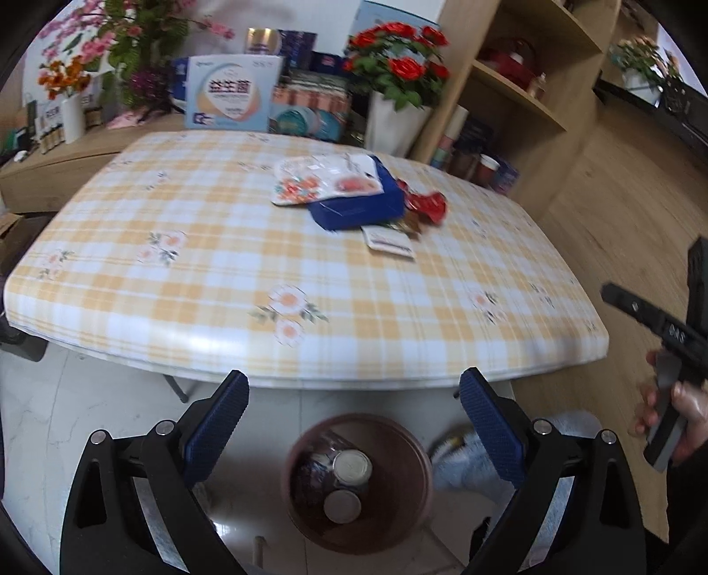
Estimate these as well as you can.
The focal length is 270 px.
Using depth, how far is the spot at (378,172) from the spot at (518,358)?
~363 millimeters
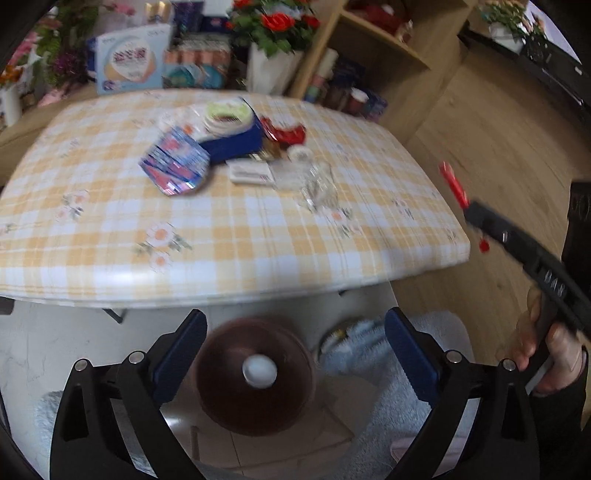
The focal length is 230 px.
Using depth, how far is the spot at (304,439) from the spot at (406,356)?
~731 millimeters
